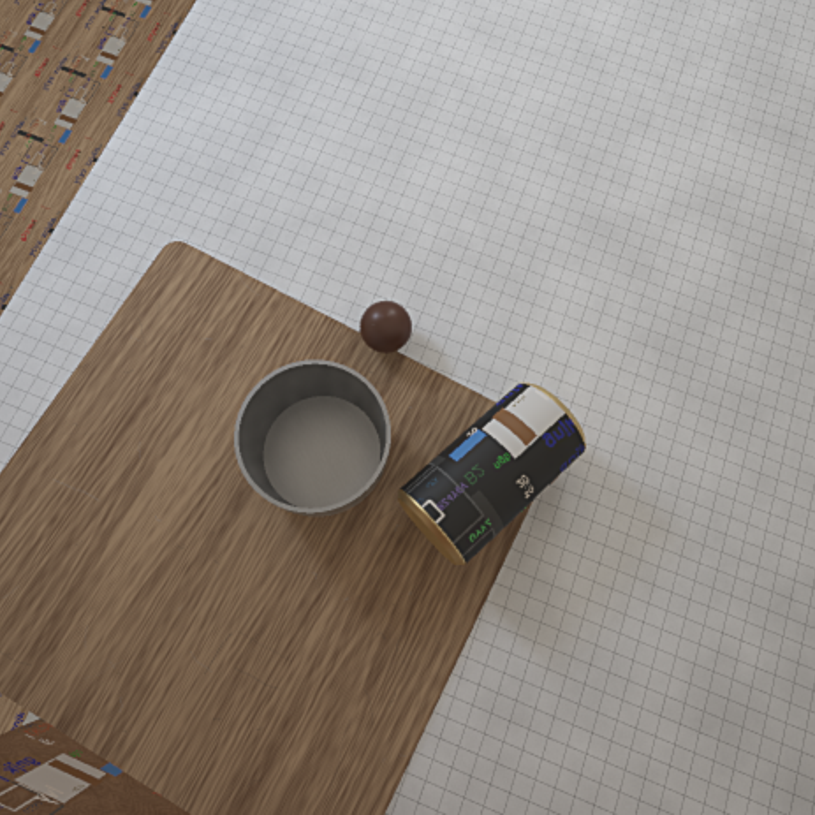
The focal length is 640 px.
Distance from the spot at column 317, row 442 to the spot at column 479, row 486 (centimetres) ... 13.2 cm
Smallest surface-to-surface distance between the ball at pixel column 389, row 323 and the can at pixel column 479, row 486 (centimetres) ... 8.0 cm
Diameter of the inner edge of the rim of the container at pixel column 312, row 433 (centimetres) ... 9.5 cm
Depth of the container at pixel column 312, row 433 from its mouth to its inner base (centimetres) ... 6.3 cm
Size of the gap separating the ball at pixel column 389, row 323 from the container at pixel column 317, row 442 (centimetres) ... 3.6 cm
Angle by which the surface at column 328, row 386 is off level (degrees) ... 84°
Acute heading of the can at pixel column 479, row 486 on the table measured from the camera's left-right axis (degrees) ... 42°
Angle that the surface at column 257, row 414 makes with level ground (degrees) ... 87°
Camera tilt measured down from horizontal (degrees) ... 75°
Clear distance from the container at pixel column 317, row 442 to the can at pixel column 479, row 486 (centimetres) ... 1.5 cm
